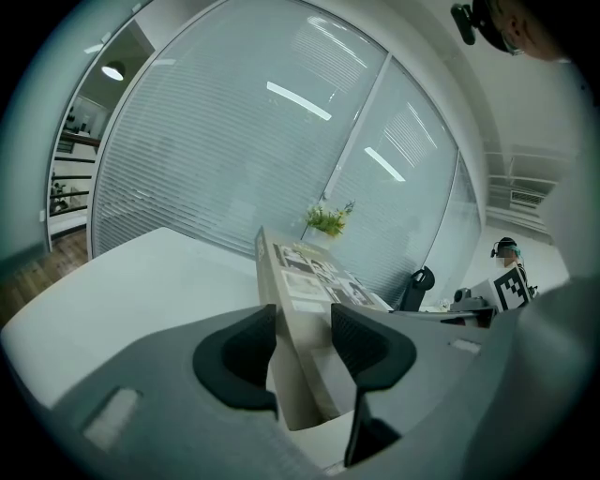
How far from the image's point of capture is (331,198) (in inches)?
24.29

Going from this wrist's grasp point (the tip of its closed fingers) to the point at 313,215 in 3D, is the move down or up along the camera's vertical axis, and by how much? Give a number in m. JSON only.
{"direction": "up", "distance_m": 0.126}

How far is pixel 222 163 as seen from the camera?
0.459 meters

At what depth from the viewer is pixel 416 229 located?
2.757 ft

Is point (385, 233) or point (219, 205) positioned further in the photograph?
point (385, 233)

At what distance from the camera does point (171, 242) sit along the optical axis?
36.6 cm

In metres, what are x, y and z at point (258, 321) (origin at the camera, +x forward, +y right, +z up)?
(0.069, -0.024, -0.046)

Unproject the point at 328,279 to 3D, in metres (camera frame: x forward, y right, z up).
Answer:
(0.143, 0.029, -0.044)

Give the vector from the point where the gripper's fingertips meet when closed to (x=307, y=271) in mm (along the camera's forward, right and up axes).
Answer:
(31, -1, 19)

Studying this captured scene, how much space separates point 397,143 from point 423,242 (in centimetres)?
76.0

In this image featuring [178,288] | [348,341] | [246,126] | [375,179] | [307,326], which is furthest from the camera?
[375,179]

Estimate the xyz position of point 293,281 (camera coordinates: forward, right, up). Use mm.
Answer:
(122, -7, -39)

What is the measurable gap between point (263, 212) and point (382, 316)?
545mm

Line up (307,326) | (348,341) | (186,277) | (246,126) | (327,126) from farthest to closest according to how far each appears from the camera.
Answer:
(327,126) → (246,126) → (186,277) → (307,326) → (348,341)

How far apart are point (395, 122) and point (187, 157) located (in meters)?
1.046

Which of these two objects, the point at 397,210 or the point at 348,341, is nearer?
the point at 348,341

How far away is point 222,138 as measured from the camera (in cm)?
43.1

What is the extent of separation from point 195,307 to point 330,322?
283 mm

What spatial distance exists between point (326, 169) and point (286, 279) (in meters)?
0.575

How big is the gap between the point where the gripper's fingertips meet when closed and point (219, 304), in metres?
0.275

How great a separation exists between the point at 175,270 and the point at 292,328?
1.217 feet

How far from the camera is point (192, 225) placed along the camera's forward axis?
48.1cm

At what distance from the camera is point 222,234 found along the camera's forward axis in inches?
20.69

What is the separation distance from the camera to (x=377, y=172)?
25.21 inches

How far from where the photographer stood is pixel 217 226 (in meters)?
0.512

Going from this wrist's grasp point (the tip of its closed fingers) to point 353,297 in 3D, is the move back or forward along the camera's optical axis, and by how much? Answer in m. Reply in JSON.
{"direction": "forward", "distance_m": 0.029}
